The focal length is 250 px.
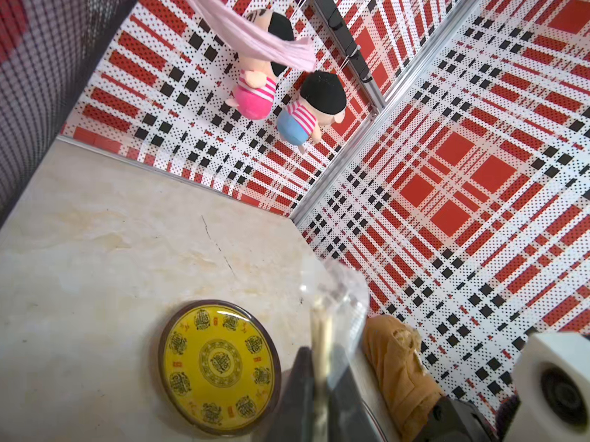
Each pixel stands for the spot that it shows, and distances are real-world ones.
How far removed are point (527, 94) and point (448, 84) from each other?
189 mm

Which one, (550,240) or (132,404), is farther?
(550,240)

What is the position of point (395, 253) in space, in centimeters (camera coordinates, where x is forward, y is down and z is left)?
(68.1, 8.6, -28.5)

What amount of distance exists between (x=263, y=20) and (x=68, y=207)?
14.53 inches

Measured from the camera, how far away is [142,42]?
0.435 m

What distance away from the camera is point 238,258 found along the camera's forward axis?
1.590ft

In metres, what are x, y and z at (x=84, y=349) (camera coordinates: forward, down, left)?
(0.238, 0.105, 0.183)

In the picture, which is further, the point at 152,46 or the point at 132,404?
the point at 152,46

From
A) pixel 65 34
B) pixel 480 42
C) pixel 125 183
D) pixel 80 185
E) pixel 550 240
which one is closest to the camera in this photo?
pixel 65 34

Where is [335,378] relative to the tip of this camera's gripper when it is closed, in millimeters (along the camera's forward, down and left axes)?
(-23, -6, -3)

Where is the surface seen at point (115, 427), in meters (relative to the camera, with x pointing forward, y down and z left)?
(0.212, 0.152, 0.140)

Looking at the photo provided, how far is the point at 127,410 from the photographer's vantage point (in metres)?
0.224

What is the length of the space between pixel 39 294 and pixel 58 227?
0.088m

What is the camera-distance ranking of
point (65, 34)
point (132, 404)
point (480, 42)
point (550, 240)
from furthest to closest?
1. point (480, 42)
2. point (550, 240)
3. point (132, 404)
4. point (65, 34)

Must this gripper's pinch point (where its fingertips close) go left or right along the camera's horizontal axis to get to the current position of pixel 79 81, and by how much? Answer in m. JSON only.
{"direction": "left", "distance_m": 0.134}

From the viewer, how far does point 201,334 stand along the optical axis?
0.315m

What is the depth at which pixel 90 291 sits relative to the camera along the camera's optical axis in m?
0.278

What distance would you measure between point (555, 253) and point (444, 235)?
214 millimetres

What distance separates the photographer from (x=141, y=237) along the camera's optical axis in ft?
1.228

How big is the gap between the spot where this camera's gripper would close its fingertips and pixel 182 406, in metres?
0.213

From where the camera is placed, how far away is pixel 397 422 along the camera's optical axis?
0.401m

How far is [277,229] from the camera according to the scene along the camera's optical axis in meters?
0.706

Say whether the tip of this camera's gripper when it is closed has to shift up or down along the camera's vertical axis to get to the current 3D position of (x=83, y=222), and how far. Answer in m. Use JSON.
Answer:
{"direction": "up", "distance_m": 0.048}

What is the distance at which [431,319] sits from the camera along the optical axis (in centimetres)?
59.9

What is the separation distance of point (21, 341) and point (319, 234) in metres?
0.696

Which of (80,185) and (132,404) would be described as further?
(80,185)

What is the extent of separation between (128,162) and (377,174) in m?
0.627
